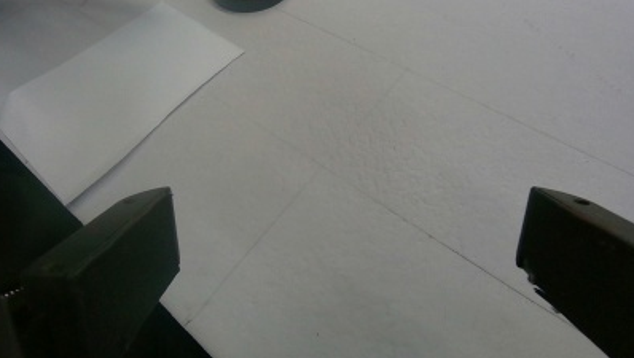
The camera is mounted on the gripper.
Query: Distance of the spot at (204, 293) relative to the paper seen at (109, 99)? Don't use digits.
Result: one hundred fifty-three millimetres
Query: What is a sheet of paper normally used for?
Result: Writing or printing on
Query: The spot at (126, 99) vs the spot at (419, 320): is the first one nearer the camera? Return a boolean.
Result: false
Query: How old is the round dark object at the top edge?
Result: The photo doesn't show how old it is, so I can't tell.
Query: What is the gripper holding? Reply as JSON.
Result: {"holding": null}
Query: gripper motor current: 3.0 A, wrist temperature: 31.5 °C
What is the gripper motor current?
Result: 3.0 A
